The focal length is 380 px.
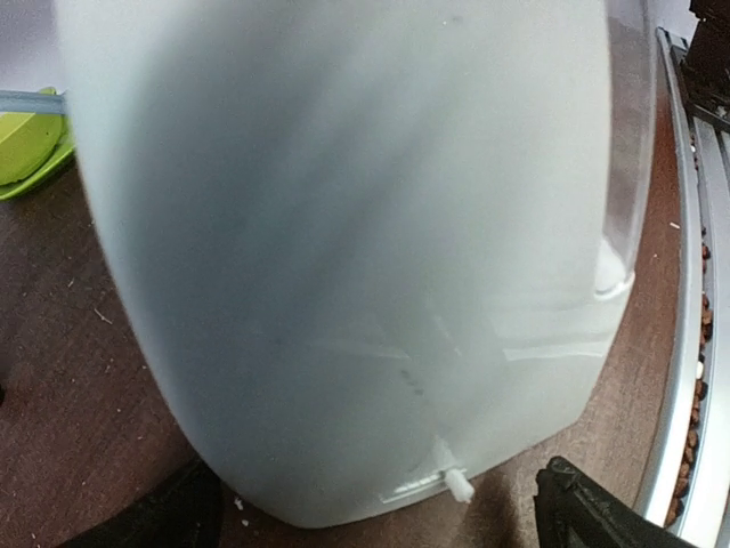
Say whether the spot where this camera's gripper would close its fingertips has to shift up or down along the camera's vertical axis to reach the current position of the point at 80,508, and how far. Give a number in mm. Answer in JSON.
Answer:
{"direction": "down", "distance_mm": 39}

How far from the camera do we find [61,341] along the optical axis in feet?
0.503

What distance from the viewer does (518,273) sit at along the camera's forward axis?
6.6 centimetres

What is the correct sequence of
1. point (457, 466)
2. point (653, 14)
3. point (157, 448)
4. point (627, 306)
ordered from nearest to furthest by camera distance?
1. point (457, 466)
2. point (157, 448)
3. point (627, 306)
4. point (653, 14)

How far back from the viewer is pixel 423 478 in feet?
0.306

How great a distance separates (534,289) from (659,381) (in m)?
0.108

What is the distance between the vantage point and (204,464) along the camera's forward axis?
3.44 inches

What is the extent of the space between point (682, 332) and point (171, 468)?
221 mm

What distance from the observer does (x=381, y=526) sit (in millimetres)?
107

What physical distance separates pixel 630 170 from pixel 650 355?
12.4 centimetres

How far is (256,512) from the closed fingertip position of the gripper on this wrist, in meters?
0.051

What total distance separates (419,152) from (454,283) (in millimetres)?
23

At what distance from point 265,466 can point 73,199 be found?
0.266 meters

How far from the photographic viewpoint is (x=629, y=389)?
0.124 metres

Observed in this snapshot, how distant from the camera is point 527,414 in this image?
0.095 meters

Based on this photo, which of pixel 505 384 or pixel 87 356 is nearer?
pixel 505 384

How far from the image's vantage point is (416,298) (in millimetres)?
62

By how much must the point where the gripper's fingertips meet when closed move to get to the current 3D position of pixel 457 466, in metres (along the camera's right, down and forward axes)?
(0.022, -0.004, 0.002)

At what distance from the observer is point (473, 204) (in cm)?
5.7

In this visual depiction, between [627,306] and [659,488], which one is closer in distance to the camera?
[659,488]

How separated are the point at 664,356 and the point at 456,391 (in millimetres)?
118

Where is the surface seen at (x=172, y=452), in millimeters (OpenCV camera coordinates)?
(-77, 64, 123)

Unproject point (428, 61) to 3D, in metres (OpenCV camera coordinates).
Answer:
(0.007, -0.030, 0.044)

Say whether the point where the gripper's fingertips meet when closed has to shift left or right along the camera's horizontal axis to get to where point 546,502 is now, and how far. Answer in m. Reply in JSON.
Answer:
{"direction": "right", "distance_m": 0.045}

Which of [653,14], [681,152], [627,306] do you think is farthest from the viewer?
[653,14]

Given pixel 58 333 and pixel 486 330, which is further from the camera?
pixel 58 333

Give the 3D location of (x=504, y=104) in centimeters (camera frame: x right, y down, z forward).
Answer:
(1.9, -2.7, 5.0)
